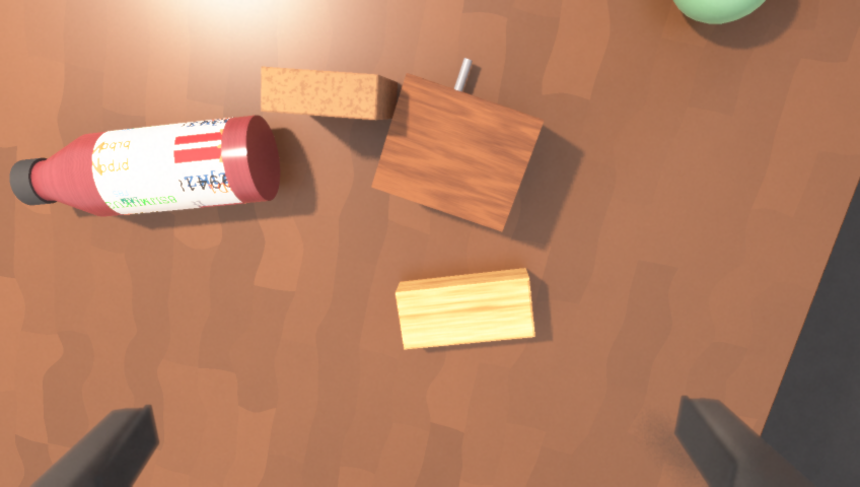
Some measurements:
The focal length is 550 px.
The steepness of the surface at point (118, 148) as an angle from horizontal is 36 deg.
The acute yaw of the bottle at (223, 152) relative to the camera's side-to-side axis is 6 deg.
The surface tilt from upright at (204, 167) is 89 deg.
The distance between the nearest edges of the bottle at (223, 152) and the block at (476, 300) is 9.9 centimeters.
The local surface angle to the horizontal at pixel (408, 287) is 88 deg.
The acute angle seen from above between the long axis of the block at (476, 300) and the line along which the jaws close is 7 deg.
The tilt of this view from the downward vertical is 14 deg.
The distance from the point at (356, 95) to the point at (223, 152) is 9.4 centimeters.
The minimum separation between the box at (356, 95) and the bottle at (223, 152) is 2.2 centimeters.
